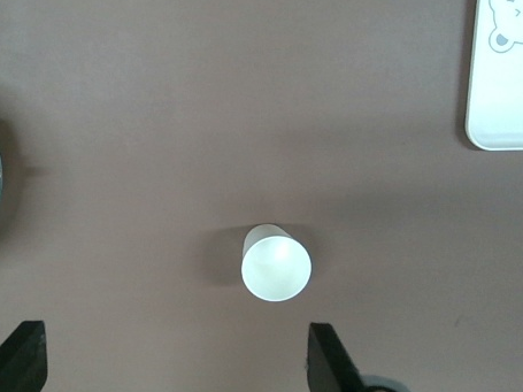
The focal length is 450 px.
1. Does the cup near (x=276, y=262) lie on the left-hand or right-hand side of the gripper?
right
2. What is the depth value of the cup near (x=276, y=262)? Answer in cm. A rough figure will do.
about 49 centimetres
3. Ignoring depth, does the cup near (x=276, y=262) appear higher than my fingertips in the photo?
yes
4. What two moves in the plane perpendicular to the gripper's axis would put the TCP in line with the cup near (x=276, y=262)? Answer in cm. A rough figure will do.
right by 9 centimetres and down by 6 centimetres
